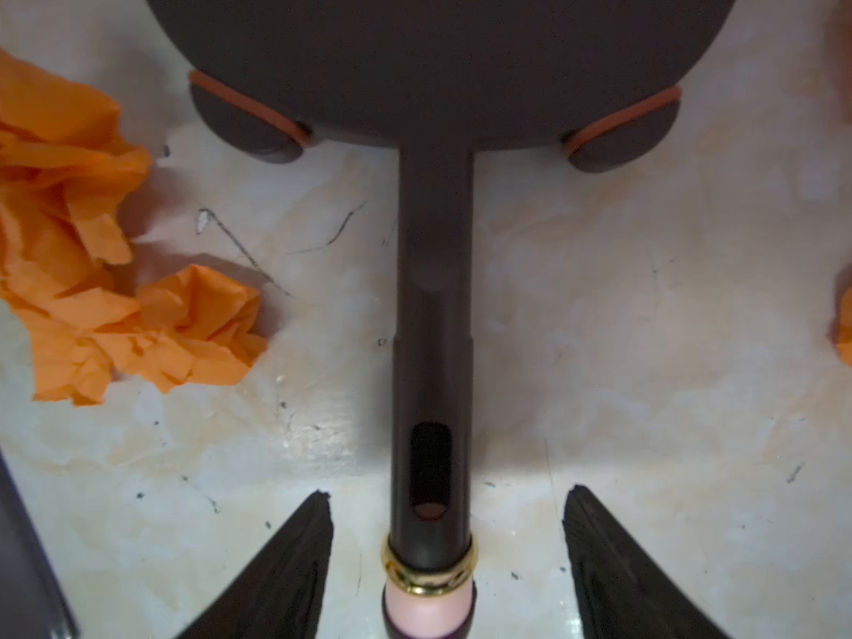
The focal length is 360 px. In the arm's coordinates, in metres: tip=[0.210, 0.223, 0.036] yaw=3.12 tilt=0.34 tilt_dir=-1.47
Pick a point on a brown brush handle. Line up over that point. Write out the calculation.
Brown brush handle: pixel (431, 440)
Where the gripper would land: (443, 497)
Offset right in the image ≈ -0.003 m
Offset up in the image ≈ 0.015 m
Image right, in the arm's axes = (cos(yaw), sin(yaw)) = (cos(3.12), sin(3.12)) = (-1.000, 0.022)
Image up, in the arm's axes = (-sin(yaw), cos(yaw)) = (-0.022, -1.000)
Move = offset right · image right + offset up · image up = -0.003 · (-1.000, 0.022) + 0.015 · (-0.022, -1.000) = (0.003, -0.015) m
New position = tip + move = (0.210, 0.223) + (0.003, -0.015) = (0.213, 0.208) m
Length of the move = √(0.003² + (-0.015)²) = 0.015 m
Lined up before the move (within 0.02 m)? 0.015 < 0.02, so yes
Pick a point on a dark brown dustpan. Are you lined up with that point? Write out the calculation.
Dark brown dustpan: pixel (438, 78)
Where the gripper would land: (443, 497)
Offset right in the image ≈ 0.000 m
Offset up in the image ≈ 0.099 m
Image right, in the arm's axes = (cos(yaw), sin(yaw)) = (cos(3.12), sin(3.12)) = (-1.000, 0.022)
Image up, in the arm's axes = (-sin(yaw), cos(yaw)) = (-0.022, -1.000)
Move = offset right · image right + offset up · image up = 0.000 · (-1.000, 0.022) + 0.099 · (-0.022, -1.000) = (-0.002, -0.099) m
New position = tip + move = (0.210, 0.223) + (-0.002, -0.099) = (0.208, 0.124) m
Length of the move = √((-0.002)² + (-0.099)²) = 0.099 m
Lined up (within 0.02 m)? 0.099 ≥ 0.02, so no
